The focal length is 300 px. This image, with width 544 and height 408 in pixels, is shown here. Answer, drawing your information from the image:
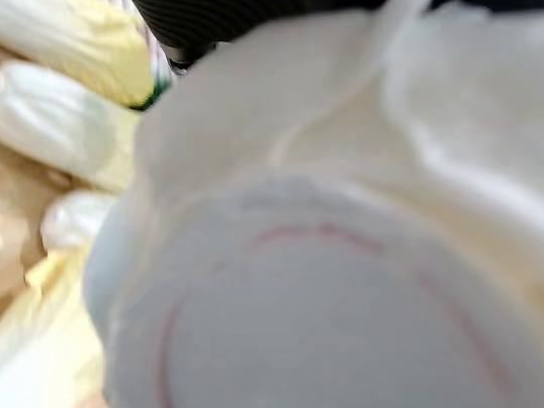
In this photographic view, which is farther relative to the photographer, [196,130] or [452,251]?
[196,130]

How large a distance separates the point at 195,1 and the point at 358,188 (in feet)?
0.179

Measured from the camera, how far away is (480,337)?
0.042 m

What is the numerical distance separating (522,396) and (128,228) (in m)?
0.084

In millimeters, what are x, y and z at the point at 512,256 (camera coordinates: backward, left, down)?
(-42, -35, 8)

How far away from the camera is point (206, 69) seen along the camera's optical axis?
7.3 centimetres

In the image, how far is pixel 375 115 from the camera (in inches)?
2.06

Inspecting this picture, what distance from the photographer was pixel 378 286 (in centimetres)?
4.9

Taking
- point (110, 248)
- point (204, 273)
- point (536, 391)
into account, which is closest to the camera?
point (536, 391)

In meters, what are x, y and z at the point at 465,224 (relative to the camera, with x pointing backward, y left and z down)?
(-0.044, -0.029, 0.003)

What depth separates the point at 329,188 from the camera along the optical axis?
0.050m

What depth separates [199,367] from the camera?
0.200ft

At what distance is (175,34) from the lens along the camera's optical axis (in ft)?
0.265

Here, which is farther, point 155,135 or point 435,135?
point 155,135

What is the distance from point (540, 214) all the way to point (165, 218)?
2.64 inches

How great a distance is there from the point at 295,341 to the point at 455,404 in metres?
0.026

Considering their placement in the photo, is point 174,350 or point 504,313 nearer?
point 504,313

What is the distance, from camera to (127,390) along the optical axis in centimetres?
7.0

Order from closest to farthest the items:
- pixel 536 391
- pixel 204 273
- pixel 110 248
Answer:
pixel 536 391, pixel 204 273, pixel 110 248

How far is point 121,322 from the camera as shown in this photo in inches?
2.76

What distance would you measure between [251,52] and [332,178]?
0.036 m

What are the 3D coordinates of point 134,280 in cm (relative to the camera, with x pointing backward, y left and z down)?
(-7.0, 3.0, 1.7)

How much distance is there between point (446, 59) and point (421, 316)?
43 millimetres
